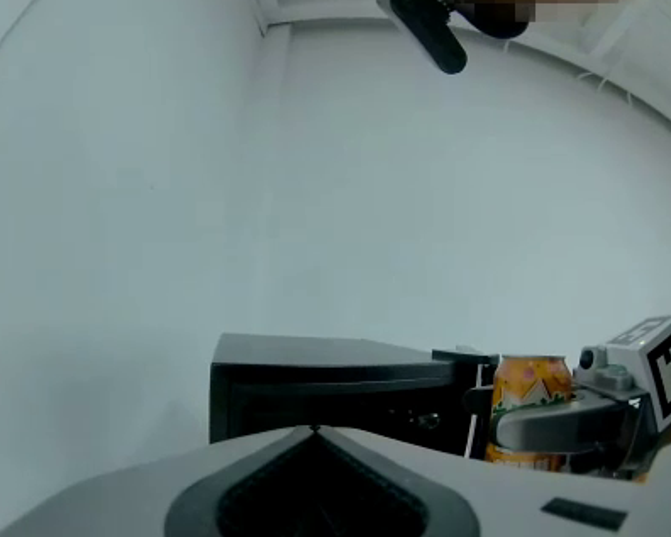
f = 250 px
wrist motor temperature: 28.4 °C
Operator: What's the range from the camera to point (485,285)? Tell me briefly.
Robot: 39.3 inches, roughly.
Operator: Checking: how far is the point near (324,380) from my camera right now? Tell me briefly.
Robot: 10.5 inches from the camera.
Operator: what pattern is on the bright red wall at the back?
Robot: The back wall isn't red, it's a plain pale white-grey.
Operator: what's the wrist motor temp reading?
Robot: 28.4 °C
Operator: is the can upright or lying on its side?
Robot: upright
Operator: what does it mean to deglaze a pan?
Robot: loosening the browned bits with liquid
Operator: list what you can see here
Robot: An orange drinks can, a black boxy unit, gripper parts, part of a black-and-white marker, a dark object at the top and pale walls.
